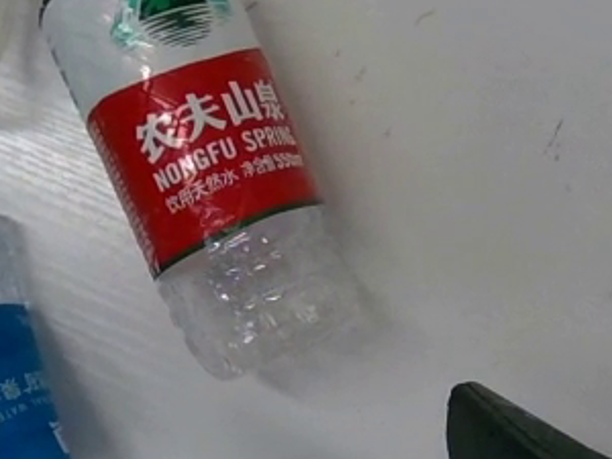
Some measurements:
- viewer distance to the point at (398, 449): 277 millimeters
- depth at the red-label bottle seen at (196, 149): 227 millimeters
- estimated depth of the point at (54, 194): 289 millimeters
